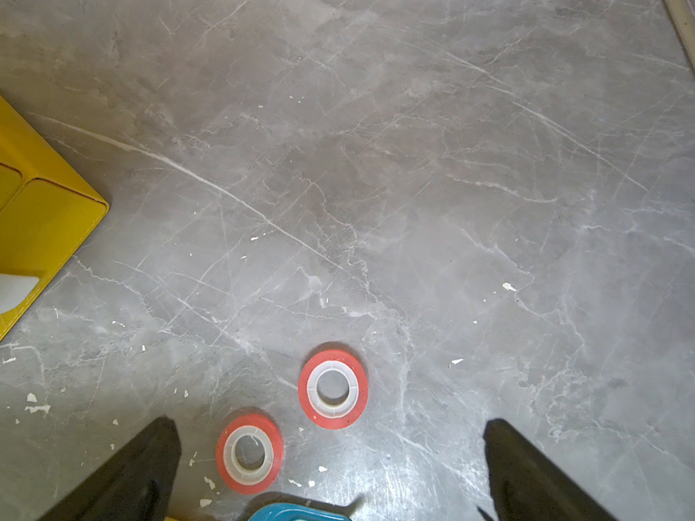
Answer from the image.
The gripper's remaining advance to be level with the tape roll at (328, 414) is 4 in.
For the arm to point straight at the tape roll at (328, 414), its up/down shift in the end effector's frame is 5 in down.
